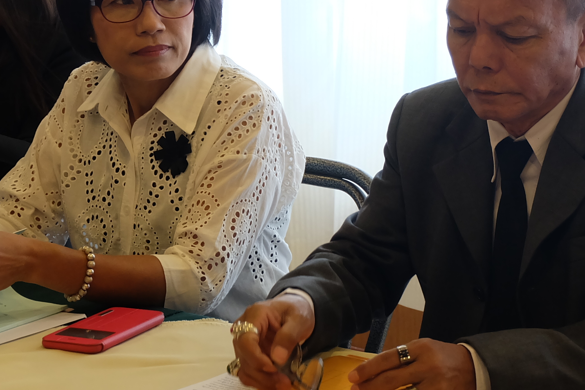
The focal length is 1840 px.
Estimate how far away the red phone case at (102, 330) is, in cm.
228.4
